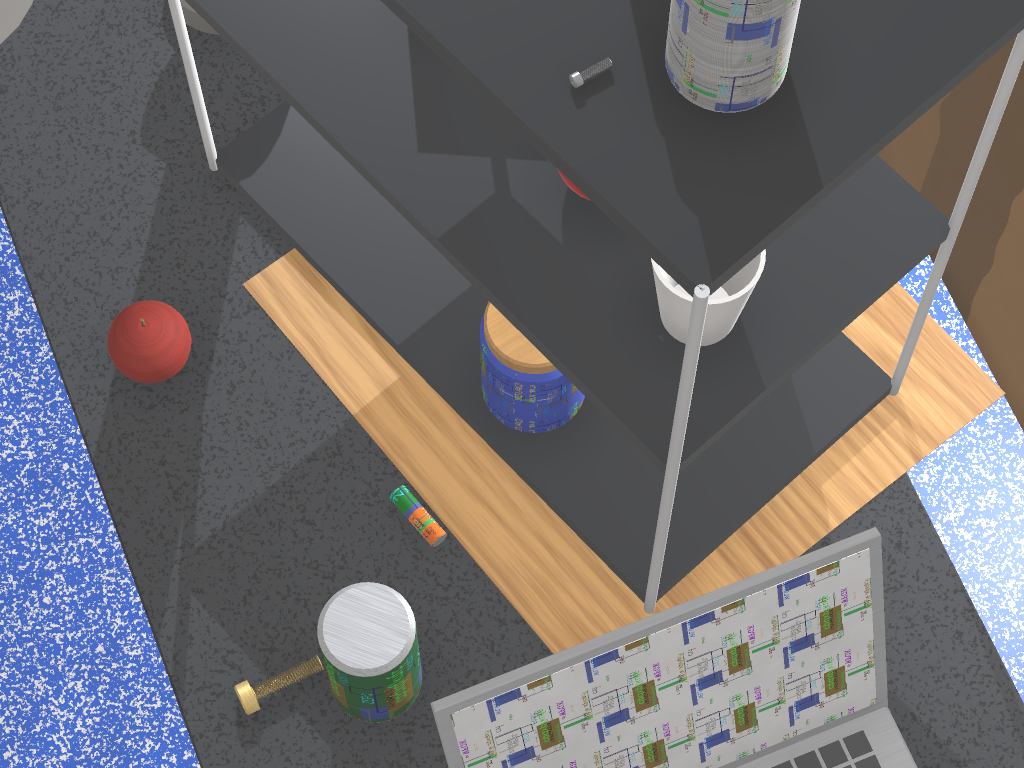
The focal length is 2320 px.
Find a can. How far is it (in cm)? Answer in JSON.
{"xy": [370, 651], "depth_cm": 154.3}
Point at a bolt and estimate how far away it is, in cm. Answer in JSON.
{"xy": [262, 690], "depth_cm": 164.3}
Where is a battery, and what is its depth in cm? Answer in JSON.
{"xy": [418, 516], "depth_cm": 169.7}
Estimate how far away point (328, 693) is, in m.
1.658
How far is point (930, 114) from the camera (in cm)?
233.1
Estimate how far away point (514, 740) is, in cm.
150.8
